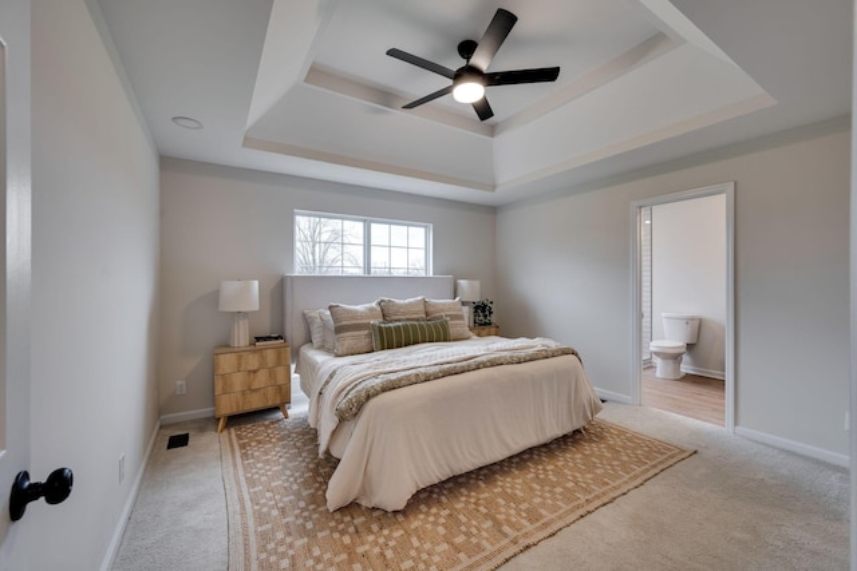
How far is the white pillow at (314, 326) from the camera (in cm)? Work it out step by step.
Edges: (310, 309), (318, 349)
True size ~ 40.0 cm
Size in pixels = sqrt((318 - 310)**2 + (349 - 309)**2) = 41 px
Focal length ~ 360 px
Depth = focal length * true size / size in pixels = 360 * 40.0 / 41 = 351.2 cm
